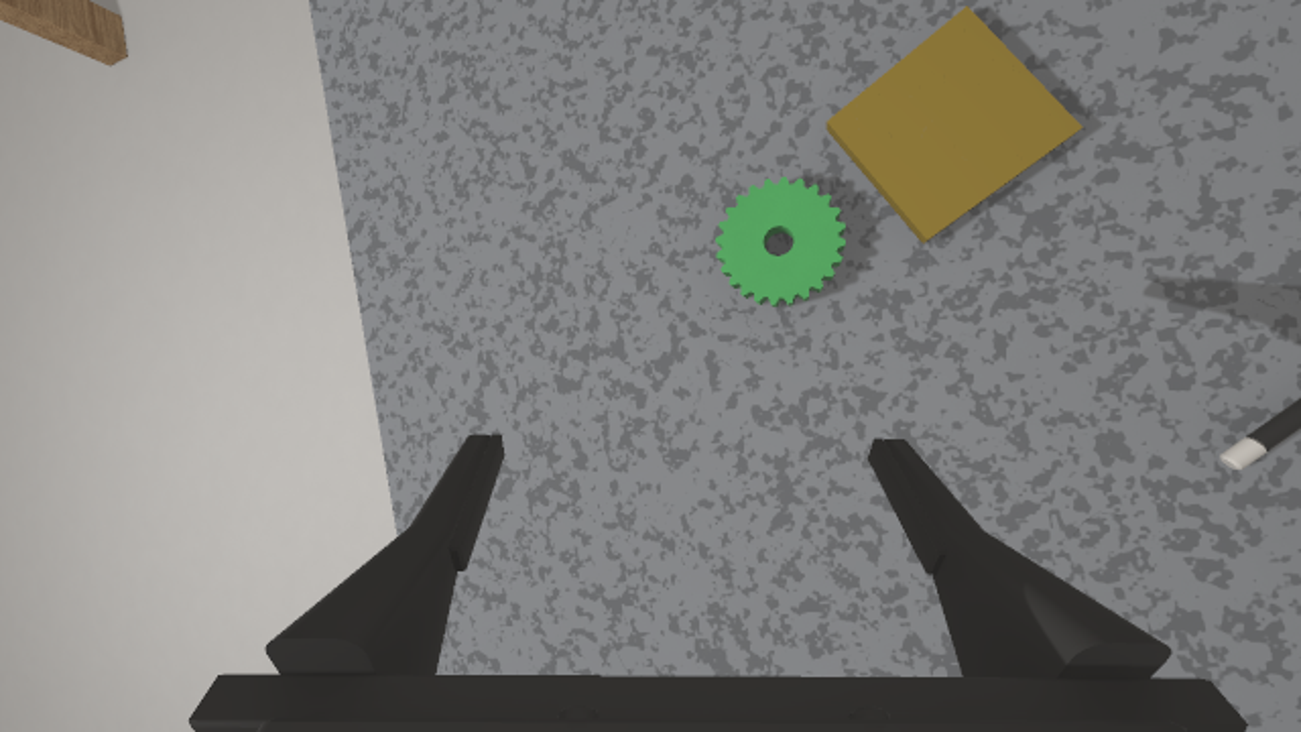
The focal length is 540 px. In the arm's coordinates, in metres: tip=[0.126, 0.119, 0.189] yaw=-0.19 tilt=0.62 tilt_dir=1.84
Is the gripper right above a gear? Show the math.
Gear: pixel (773, 220)
Going straight down, the gripper lands at: (753, 399)
Gap right in the picture ≈ 0.009 m
Gap up in the picture ≈ 0.082 m
Picture right, in the arm's axes = (cos(yaw), sin(yaw)) = (cos(-0.19), sin(-0.19)) = (0.982, -0.189)
Picture up, in the arm's axes = (-sin(yaw), cos(yaw)) = (0.189, 0.982)
Move = gap right · picture right + gap up · picture up = 0.009 · (0.982, -0.189) + 0.082 · (0.189, 0.982) = (0.024, 0.079) m
Goal = tip + move = (0.126, 0.119) + (0.024, 0.079) = (0.150, 0.198) m
Length of the move = √(0.024² + 0.079²) = 0.083 m
Lined up (within 0.02 m)? 0.083 ≥ 0.02, so no
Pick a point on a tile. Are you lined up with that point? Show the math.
Tile: pixel (950, 125)
Going straight down, the gripper lands at: (753, 399)
Gap right in the picture ≈ 0.080 m
Gap up in the picture ≈ 0.118 m
Picture right, in the arm's axes = (cos(yaw), sin(yaw)) = (cos(-0.19), sin(-0.19)) = (0.982, -0.189)
Picture up, in the arm's axes = (-sin(yaw), cos(yaw)) = (0.189, 0.982)
Move = gap right · picture right + gap up · picture up = 0.080 · (0.982, -0.189) + 0.118 · (0.189, 0.982) = (0.101, 0.101) m
Goal = tip + move = (0.126, 0.119) + (0.101, 0.101) = (0.227, 0.220) m
Length of the move = √(0.101² + 0.101²) = 0.143 m
Lined up (within 0.02 m)? 0.143 ≥ 0.02, so no
